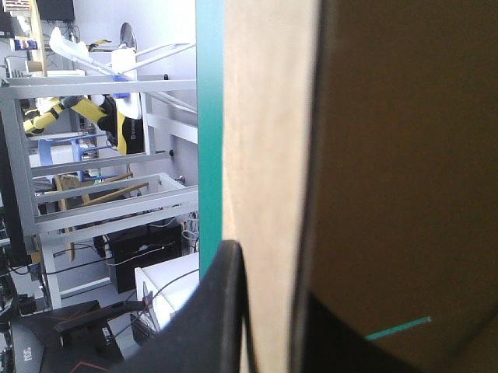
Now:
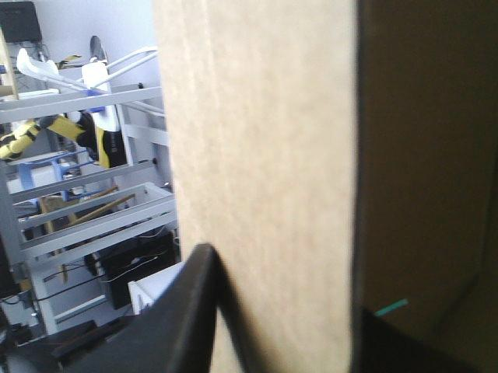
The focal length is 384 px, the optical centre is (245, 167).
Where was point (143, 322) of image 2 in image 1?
on the gripper
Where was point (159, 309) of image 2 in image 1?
on the gripper
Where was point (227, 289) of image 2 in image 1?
on the gripper
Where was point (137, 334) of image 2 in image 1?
on the gripper
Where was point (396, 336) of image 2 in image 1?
on the gripper
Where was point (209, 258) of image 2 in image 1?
on the gripper
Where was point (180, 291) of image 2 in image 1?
on the gripper
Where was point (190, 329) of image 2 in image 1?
on the gripper
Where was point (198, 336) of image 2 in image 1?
on the gripper
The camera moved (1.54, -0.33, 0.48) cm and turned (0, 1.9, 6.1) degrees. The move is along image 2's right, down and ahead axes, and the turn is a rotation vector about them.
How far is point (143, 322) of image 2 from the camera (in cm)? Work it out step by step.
Same point in image 1: it moves with the camera, so can't triangulate
Estimated depth ≈ 7.5 cm
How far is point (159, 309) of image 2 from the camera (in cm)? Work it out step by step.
Same point in image 1: it moves with the camera, so can't triangulate
Estimated depth ≈ 8.1 cm
